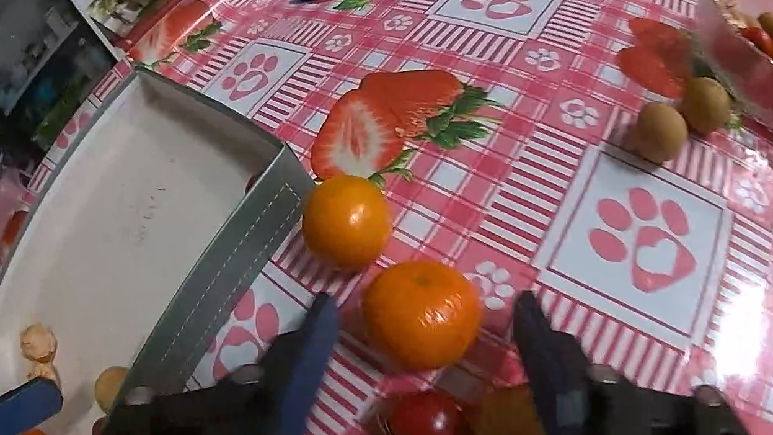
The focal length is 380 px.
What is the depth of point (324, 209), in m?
0.130
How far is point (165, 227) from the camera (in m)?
0.176
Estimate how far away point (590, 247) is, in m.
0.136
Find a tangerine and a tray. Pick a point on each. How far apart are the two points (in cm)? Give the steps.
Tangerine: pixel (420, 311), depth: about 10.7 cm
Tray: pixel (145, 198), depth: about 19.1 cm
Offset in the image plane: about 17.5 cm
Depth offset = 19.1 - 10.7 = 8.4 cm
Total distance = sqrt(offset in the image plane^2 + depth offset^2) = sqrt(17.5^2 + 8.4^2) = 19.4 cm
